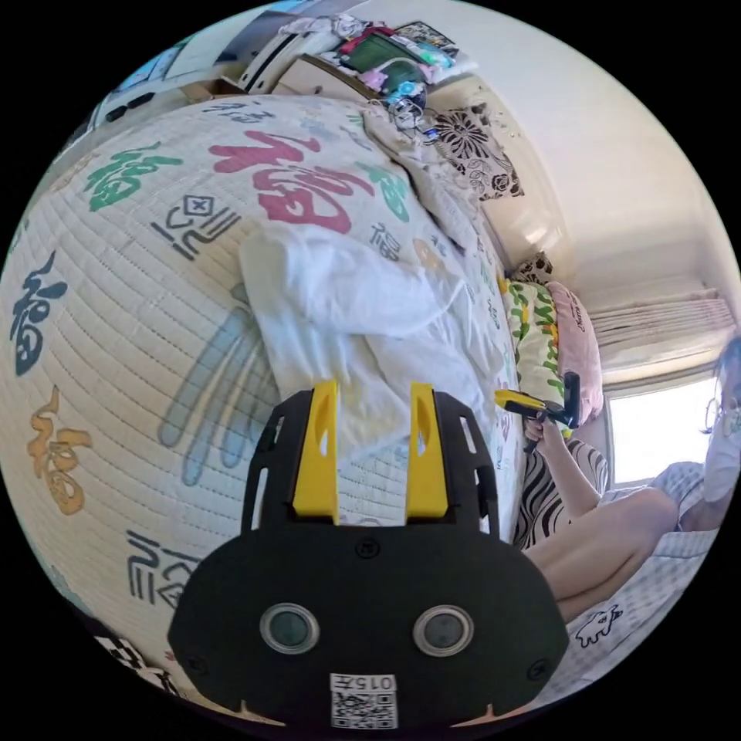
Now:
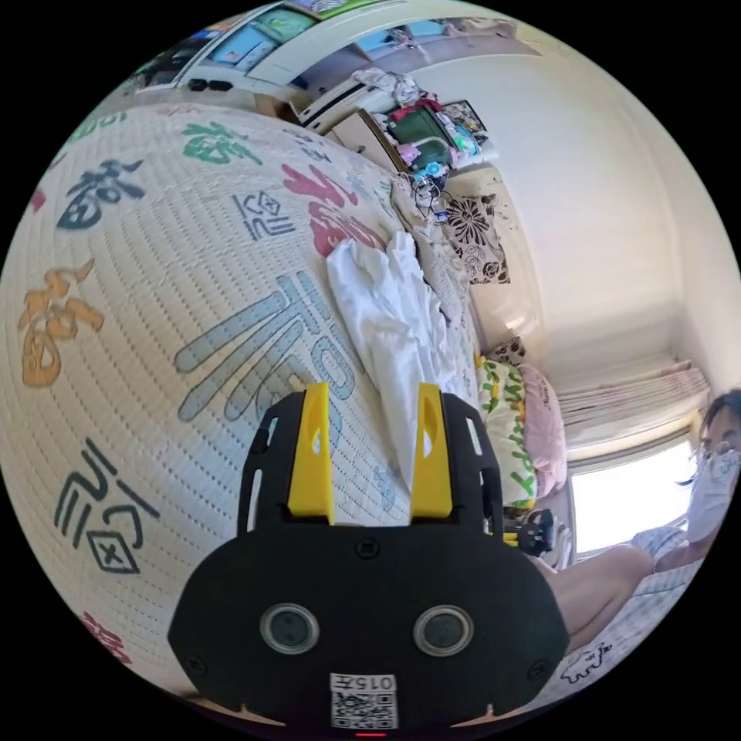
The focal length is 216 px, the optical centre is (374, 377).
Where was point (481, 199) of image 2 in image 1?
[471, 110]
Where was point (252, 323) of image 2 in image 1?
[218, 361]
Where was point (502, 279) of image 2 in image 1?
[514, 192]
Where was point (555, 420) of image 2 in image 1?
[589, 343]
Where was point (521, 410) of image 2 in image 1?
[554, 333]
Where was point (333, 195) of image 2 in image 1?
[285, 152]
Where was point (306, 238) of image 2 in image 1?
[258, 220]
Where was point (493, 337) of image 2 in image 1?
[516, 254]
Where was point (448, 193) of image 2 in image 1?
[432, 109]
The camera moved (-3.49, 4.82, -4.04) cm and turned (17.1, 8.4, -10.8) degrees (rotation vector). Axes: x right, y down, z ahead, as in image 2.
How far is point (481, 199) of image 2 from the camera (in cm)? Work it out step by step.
Same point in image 1: (471, 110)
Lens distortion: too large to triangulate
Depth ≈ 112.5 cm
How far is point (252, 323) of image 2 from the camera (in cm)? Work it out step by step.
Same point in image 1: (218, 361)
Lens distortion: too large to triangulate
Depth ≈ 16.3 cm
